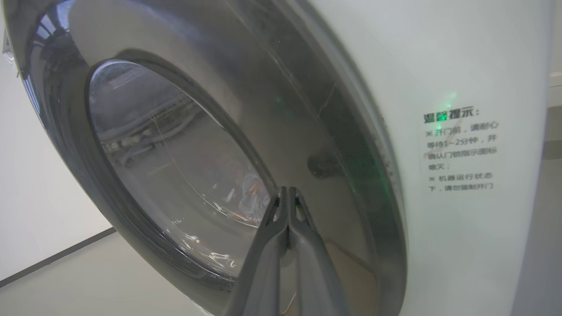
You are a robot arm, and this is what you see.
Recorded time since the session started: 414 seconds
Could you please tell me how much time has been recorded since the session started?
The recorded time since the session started is 414 seconds.
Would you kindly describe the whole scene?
A gripper with closed grey fingers points toward the front of a white machine that looks like a front-loading washer. The machine has a round, shiny grey door with a glass window, and Chinese text is printed on the white panel to its right. A greenish glow falls on the panel, and a pale wall is visible at the lower left.
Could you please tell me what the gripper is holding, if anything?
The gripper doesn't appear to be holding anything, as its fingers are closed together with no object visible between them.
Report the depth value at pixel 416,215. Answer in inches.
Approx. 4.2 inches
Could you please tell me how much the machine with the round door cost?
Sorry, I can't tell its price from the photo.
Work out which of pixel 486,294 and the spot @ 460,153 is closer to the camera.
The spot @ 460,153
